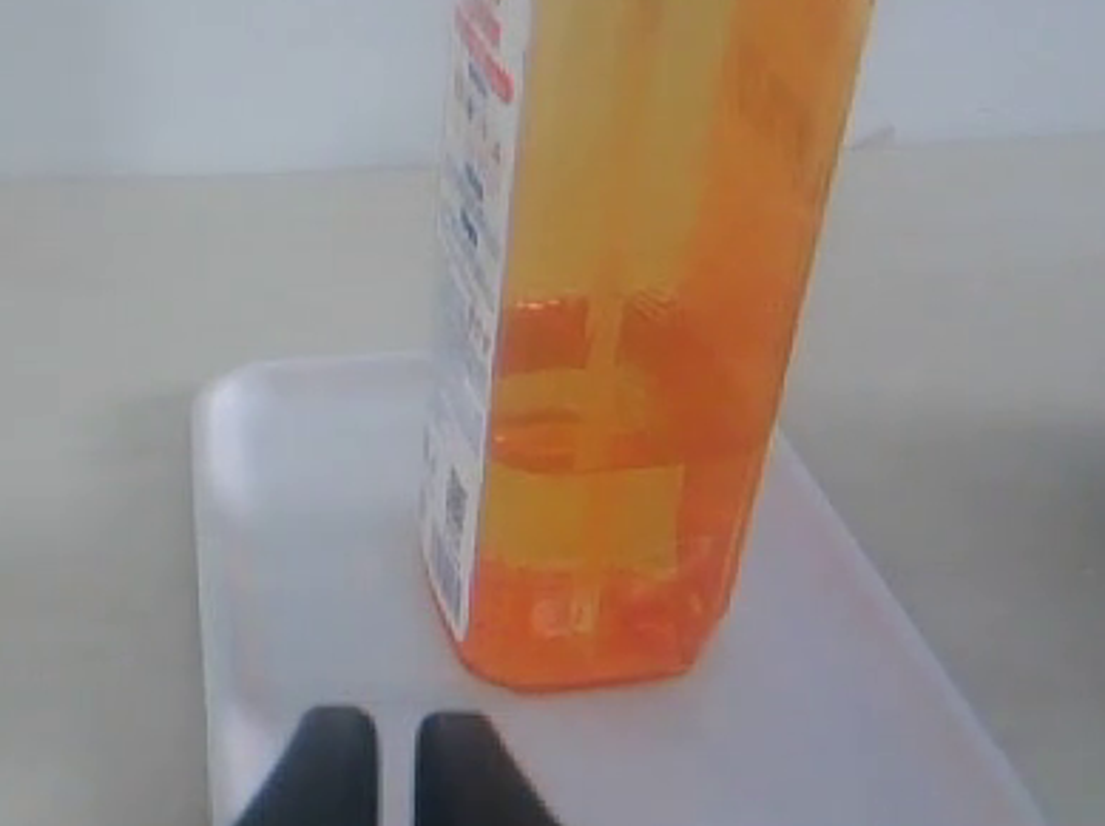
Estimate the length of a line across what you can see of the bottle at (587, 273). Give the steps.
True span ≈ 9.0 cm
Opposite edges: (440, 263), (808, 290)
Span in the image = √((808 − 440)² + (290 − 263)²) = 369 px
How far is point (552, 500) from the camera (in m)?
0.339
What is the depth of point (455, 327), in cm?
34.9
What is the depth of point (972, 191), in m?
0.672
